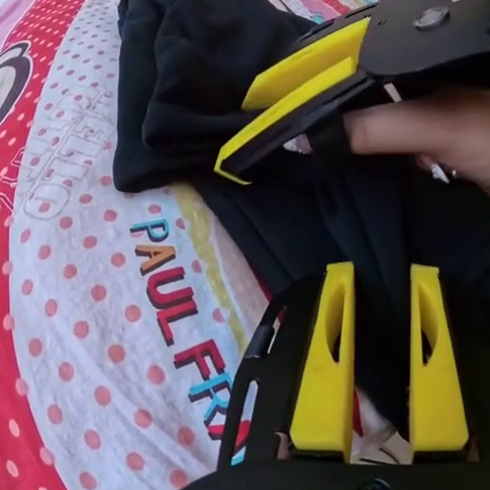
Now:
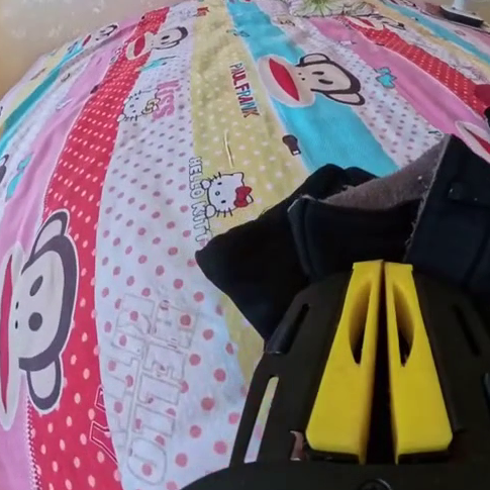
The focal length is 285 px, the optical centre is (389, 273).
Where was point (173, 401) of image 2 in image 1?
[96, 153]
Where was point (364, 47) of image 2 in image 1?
out of view
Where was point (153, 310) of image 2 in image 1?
[99, 96]
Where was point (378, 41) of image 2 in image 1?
out of view
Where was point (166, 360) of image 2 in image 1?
[100, 126]
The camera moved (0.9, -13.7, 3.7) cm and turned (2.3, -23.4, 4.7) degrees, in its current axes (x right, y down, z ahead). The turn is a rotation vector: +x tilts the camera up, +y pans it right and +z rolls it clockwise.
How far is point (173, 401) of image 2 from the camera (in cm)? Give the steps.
Match in image 1: (96, 153)
Lens distortion: too large to triangulate
Depth by eye ≈ 13.9 cm
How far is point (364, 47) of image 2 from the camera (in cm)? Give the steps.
Match in image 1: out of view, so can't triangulate
Depth by eye ≈ 50.8 cm
